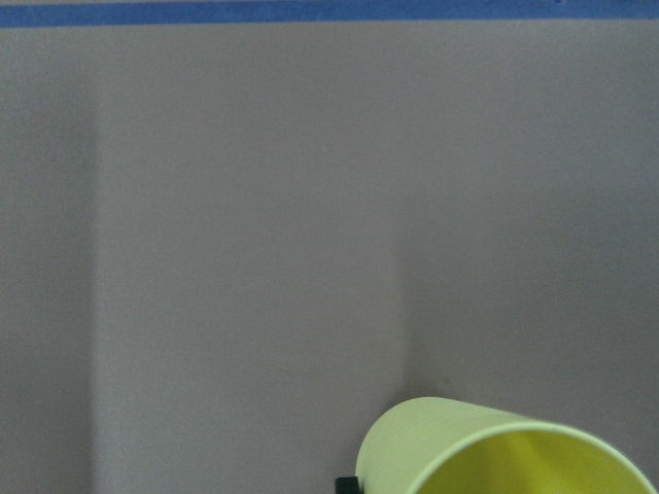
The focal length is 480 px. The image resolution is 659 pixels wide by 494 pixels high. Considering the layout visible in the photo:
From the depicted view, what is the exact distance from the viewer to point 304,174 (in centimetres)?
19.9

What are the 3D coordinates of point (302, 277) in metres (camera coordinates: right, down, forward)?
(-0.011, 0.011, 0.196)

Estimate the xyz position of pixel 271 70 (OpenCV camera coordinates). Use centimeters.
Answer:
(-2.5, -7.6, 20.2)

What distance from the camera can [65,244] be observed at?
193 millimetres

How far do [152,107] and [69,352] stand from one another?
0.105 metres

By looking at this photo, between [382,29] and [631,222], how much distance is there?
134mm

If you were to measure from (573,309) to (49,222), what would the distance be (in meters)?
0.218

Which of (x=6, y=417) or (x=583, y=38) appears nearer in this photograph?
(x=6, y=417)

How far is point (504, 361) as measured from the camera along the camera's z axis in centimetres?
19.7

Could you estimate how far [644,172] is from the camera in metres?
0.205

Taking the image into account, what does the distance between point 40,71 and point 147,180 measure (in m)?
0.064

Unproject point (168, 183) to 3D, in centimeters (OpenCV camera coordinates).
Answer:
(-6.6, -2.7, 19.7)

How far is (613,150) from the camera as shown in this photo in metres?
0.205

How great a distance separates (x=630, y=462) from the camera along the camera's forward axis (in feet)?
0.621

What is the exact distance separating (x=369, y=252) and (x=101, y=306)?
0.361 feet

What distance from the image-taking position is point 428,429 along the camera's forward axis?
0.505ft

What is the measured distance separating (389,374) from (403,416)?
0.067ft

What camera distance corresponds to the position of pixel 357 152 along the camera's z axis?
0.201 meters

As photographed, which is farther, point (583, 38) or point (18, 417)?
point (583, 38)

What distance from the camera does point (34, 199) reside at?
0.194m
